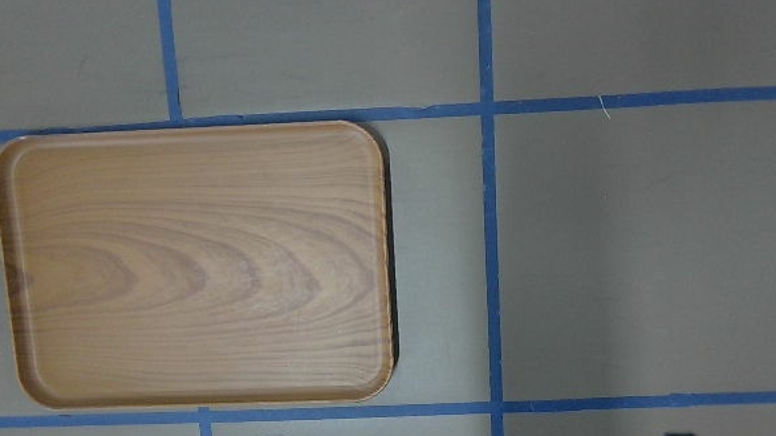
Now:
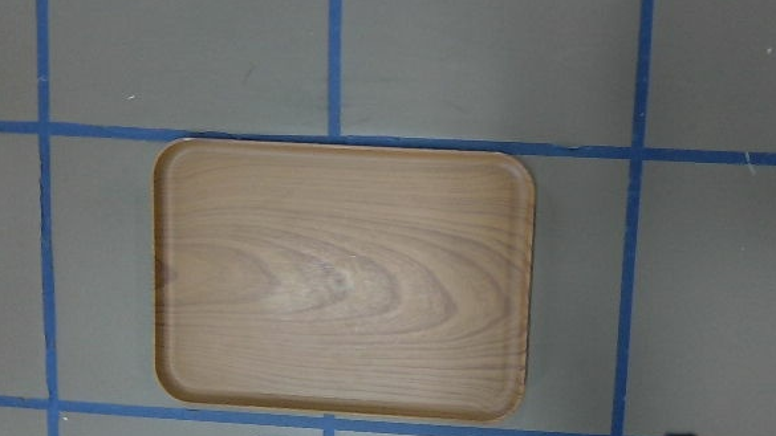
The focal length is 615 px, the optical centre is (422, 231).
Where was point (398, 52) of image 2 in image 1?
[230, 27]
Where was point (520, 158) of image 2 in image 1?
[367, 124]
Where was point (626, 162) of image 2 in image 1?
[478, 118]
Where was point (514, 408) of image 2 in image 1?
[386, 383]
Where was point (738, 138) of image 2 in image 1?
[586, 83]
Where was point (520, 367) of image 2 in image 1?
[387, 341]
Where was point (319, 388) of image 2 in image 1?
[190, 382]
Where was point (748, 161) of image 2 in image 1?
[602, 105]
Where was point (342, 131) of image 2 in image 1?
[184, 114]
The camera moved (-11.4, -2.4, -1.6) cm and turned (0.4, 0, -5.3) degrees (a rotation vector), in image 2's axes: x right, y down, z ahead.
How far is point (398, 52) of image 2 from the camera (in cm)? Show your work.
In image 1: (230, 27)
Lens distortion: small
Without the rotation = (230, 27) rotated by (-0.4, 0, 5.3) degrees = (250, 15)
Disparity in x = 250 − 398 = -148 px
Pixels from centre = 250 − 422 = -172 px
Depth = (focal length × move right − pixels from centre × move ahead) / disparity = (615 × (-11.4) − (-172) × (-1.6)) / (-148) = (-7011 − 275.2) / (-148) = -7286.2 / (-148) = 49.2 cm
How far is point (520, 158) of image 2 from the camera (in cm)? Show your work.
In image 1: (367, 124)
Lens distortion: small
Without the rotation = (367, 124) rotated by (-0.4, 0, 5.3) degrees = (377, 124)
Disparity in x = 377 − 520 = -143 px
Pixels from centre = 377 − 422 = -45 px
Depth = (focal length × move right − pixels from centre × move ahead) / disparity = (615 × (-11.4) − (-45) × (-1.6)) / (-143) = (-7011 − 72) / (-143) = -7083 / (-143) = 49.5 cm
